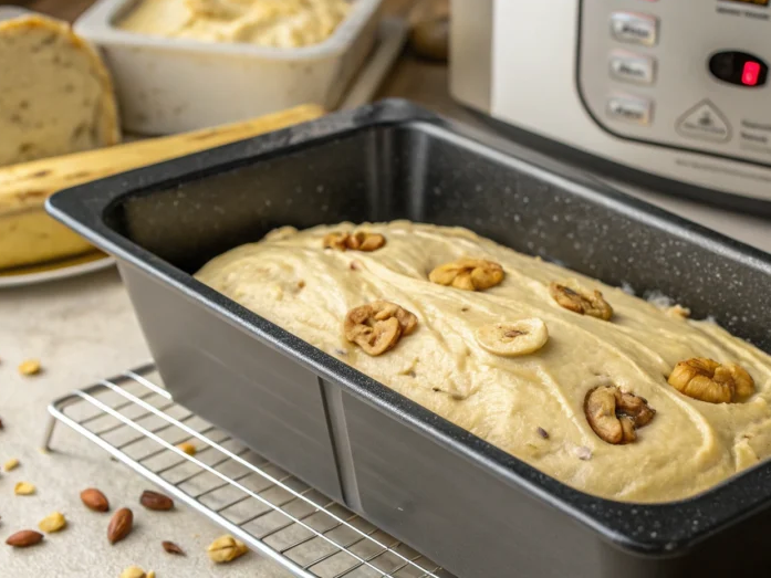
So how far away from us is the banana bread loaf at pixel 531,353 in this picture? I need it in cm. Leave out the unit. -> 53.7
